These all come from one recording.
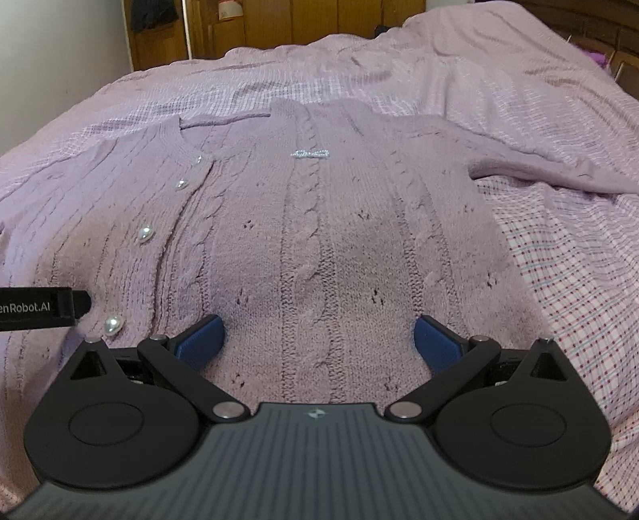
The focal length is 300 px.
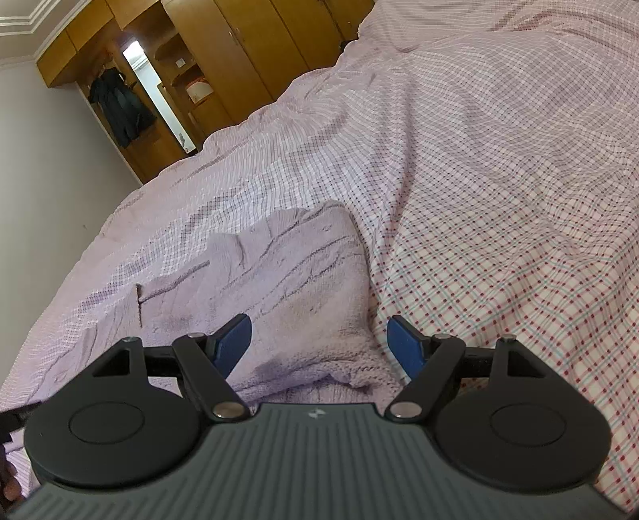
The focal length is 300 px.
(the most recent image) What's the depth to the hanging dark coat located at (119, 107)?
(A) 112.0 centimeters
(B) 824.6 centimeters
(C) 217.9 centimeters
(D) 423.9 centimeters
C
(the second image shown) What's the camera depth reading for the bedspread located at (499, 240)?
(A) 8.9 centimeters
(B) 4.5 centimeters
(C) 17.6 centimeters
C
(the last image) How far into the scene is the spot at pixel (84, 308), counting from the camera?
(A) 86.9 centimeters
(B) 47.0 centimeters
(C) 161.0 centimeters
B
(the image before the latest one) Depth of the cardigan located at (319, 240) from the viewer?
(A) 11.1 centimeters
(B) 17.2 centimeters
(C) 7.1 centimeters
B
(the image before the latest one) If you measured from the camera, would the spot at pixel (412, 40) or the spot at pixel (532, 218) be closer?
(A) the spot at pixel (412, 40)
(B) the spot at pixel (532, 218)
B
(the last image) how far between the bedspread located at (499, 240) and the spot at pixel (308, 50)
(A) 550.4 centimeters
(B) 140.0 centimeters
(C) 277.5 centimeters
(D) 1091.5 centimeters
C
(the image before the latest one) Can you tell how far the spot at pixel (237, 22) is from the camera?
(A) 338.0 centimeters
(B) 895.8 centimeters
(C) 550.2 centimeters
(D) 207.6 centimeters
D
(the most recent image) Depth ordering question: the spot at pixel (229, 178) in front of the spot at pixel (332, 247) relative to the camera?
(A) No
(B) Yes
A
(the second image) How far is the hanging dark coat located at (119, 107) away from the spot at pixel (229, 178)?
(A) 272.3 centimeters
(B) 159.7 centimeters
A
